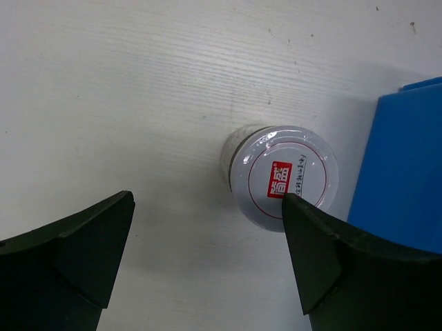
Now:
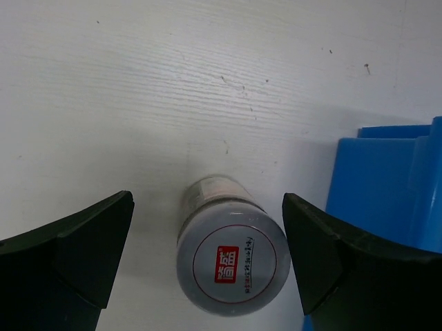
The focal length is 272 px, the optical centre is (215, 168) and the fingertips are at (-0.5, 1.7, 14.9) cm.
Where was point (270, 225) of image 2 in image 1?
[322, 144]
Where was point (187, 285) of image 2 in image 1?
[244, 206]
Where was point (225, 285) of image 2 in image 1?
[277, 200]
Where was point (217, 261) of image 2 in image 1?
[271, 175]
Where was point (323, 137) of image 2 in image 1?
[364, 94]
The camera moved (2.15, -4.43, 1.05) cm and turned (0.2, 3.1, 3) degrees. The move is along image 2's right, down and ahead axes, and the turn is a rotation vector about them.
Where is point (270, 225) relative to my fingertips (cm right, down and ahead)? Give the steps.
In image 1: (322, 144)
Lens distortion: small
With the camera's turn undone = (322, 144) rotated by (-0.2, -3.1, -3) degrees = (304, 140)
Parallax in y = 140 - 225 = -85 px
Pixels from centre = 140 - 168 = -28 px
Depth = (focal length * move down - pixels from centre * move ahead) / parallax = (272 * (-4.43) - (-28) * 1.05) / (-85) = (-1204.96 - (-29.4)) / (-85) = -1175.56 / (-85) = 13.8 cm
Right of the camera = (x - centre x) * depth / focal length = (270 - 215) * 13.8 / 272 = 2.8 cm
Down from the camera = (y - centre y) * depth / focal length = (225 - 168) * 13.8 / 272 = 2.9 cm
Offset = (right, down, depth) - fingertips = (2.8, 2.9, 13.8) - (-0.5, 1.7, 14.9) = (3.3, 1.2, -1.1) cm
Between the fingers? maybe
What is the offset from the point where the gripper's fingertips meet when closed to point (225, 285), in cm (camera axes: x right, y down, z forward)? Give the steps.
In image 1: (277, 200)
Lens distortion: small
With the camera's turn undone = (277, 200) rotated by (-0.2, -3.1, -3) degrees = (263, 198)
Parallax in y = 198 - 285 = -87 px
Pixels from centre = 198 - 168 = 30 px
Depth = (focal length * move down - pixels from centre * move ahead) / parallax = (272 * (-4.43) - 30 * 1.05) / (-87) = (-1204.96 - 31.5) / (-87) = -1236.46 / (-87) = 14.2 cm
Right of the camera = (x - centre x) * depth / focal length = (225 - 215) * 14.2 / 272 = 0.5 cm
Down from the camera = (y - centre y) * depth / focal length = (285 - 168) * 14.2 / 272 = 6.1 cm
Offset = (right, down, depth) - fingertips = (0.5, 6.1, 14.2) - (-0.5, 1.7, 14.9) = (1.0, 4.4, -0.7) cm
Between the fingers? no
